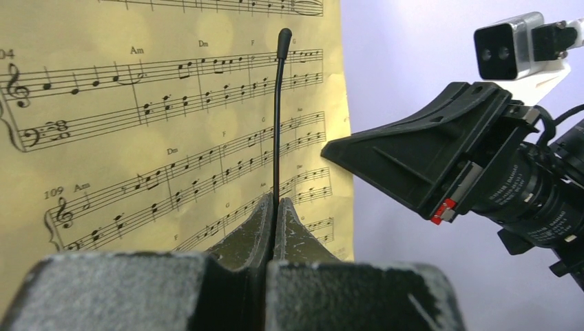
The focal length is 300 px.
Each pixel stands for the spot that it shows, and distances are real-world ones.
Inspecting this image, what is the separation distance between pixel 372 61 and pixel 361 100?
0.272ft

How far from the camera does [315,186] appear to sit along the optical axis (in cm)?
22.0

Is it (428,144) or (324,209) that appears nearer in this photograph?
(428,144)

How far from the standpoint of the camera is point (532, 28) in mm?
199

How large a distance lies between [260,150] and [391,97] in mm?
503

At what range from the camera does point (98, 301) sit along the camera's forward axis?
0.102 ft

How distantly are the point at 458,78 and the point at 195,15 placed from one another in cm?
54.0

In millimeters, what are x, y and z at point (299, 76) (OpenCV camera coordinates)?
(5, -58, 188)

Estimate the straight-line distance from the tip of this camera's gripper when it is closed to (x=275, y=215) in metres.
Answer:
0.031

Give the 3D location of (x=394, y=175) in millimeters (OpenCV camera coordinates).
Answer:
(75, 6, 216)

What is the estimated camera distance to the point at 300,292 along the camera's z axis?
0.032 m

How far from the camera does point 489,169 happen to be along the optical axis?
0.634ft

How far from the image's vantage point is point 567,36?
19.4cm

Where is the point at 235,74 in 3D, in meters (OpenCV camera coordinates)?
(-0.027, -0.045, 0.144)

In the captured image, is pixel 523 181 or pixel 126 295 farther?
pixel 523 181

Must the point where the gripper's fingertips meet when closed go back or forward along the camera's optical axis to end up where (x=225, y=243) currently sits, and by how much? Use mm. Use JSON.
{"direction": "back", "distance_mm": 61}

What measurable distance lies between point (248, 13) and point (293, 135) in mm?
80

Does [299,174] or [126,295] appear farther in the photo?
[299,174]

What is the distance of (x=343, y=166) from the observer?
0.216 meters

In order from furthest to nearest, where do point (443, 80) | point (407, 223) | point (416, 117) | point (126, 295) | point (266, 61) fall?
point (407, 223) > point (443, 80) > point (416, 117) > point (266, 61) > point (126, 295)

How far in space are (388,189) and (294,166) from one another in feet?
0.235

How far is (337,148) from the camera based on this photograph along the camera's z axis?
0.696 feet

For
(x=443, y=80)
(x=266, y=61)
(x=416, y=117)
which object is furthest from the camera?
(x=443, y=80)

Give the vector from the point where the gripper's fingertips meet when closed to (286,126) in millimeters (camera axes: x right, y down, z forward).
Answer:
(3, -44, 42)

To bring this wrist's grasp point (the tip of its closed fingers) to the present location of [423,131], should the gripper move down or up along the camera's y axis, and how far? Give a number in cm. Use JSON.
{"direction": "up", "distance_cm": 4.3}

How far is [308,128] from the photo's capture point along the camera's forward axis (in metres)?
0.204

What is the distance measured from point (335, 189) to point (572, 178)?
17.4 centimetres
